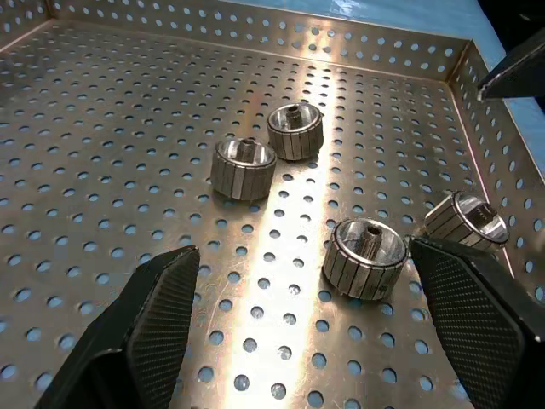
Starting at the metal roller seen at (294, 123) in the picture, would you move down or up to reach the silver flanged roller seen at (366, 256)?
down

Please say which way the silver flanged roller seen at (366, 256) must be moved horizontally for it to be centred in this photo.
left

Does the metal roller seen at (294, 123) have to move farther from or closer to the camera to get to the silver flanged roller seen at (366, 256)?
closer

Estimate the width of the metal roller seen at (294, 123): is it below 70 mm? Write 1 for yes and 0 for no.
1

